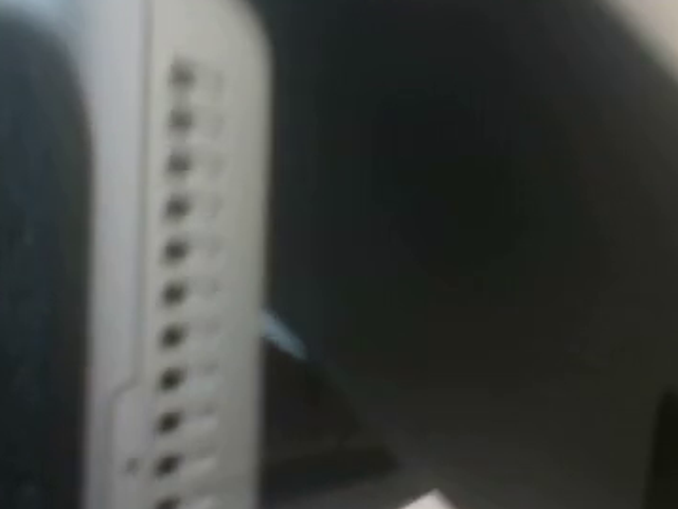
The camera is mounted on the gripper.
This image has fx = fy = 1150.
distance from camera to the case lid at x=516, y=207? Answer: Looks like 203 millimetres.
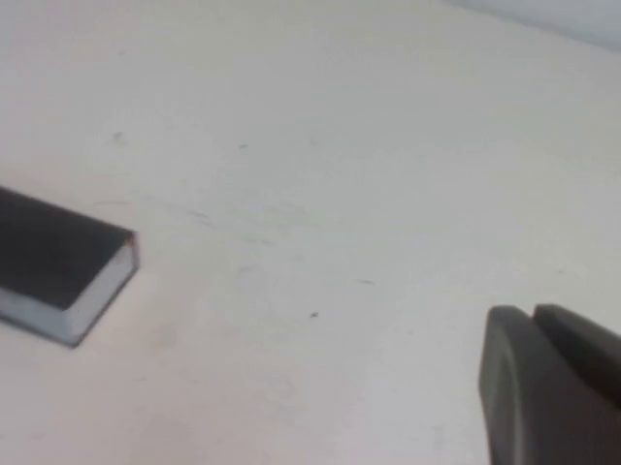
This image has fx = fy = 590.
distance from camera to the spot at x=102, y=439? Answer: Looks like 333 millimetres.
